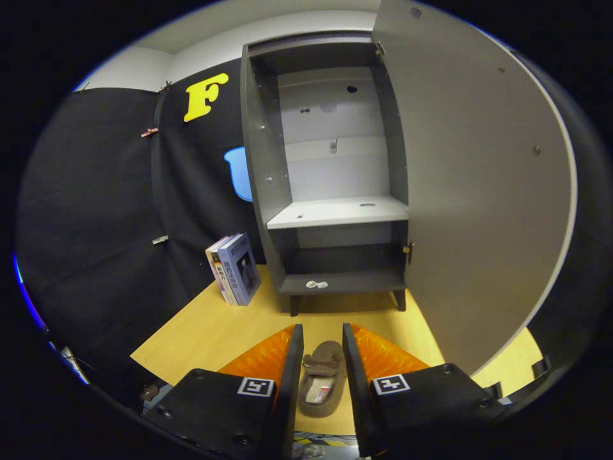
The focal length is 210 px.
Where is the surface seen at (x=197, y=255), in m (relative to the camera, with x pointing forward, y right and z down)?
(0.880, -0.511, 0.129)

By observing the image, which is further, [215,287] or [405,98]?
[215,287]

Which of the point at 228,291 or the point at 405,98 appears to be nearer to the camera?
the point at 405,98

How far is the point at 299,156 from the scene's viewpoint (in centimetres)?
69.4

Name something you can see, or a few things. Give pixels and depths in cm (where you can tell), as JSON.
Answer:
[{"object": "brown fabric slipper", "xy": [322, 378]}, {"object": "open grey wooden shoe cabinet", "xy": [265, 191], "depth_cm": 50.6}]

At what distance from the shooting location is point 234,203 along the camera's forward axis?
0.86 metres

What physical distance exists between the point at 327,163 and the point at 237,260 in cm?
48.3

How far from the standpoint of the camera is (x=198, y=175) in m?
0.81

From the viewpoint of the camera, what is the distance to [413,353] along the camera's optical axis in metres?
0.37

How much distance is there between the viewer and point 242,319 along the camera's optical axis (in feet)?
1.99

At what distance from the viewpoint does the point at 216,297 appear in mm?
737

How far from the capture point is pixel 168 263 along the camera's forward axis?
0.90 meters

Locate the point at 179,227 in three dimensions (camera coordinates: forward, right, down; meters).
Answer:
(0.854, -0.599, -0.018)

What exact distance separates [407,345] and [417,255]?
269 millimetres

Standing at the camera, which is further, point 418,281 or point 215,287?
point 215,287

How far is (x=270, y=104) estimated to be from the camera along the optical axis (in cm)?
53.1

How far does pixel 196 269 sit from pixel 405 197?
0.94 meters

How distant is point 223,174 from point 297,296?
0.64m
